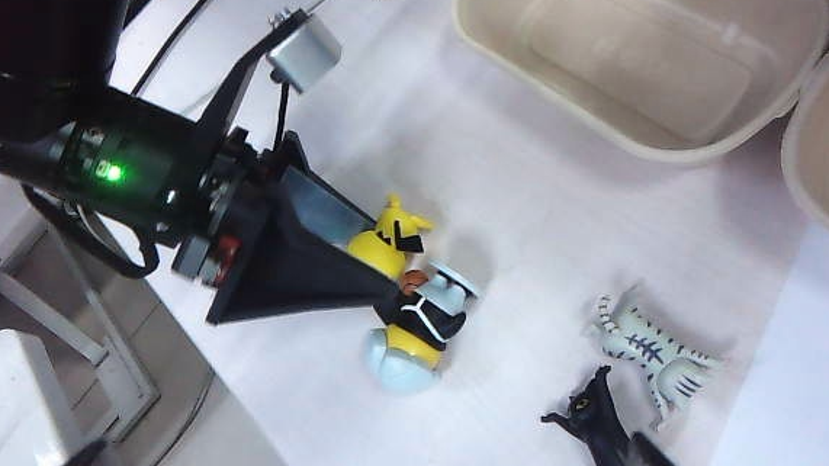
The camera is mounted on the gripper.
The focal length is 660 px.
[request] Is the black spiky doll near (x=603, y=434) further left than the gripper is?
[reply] no
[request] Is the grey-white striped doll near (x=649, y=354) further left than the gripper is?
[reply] no
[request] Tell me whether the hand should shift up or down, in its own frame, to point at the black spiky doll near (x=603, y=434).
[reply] In the end effector's frame, the vertical direction toward the black spiky doll near (x=603, y=434) is down.
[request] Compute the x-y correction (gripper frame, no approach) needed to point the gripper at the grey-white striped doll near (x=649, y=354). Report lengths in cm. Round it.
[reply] Shift 10 cm to the right and 13 cm down.
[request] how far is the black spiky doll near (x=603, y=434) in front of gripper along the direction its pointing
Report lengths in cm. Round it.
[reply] 13 cm in the pointing direction.
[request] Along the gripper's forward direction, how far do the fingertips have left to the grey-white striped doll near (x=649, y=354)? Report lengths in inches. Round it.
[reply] I'd say 6 in.
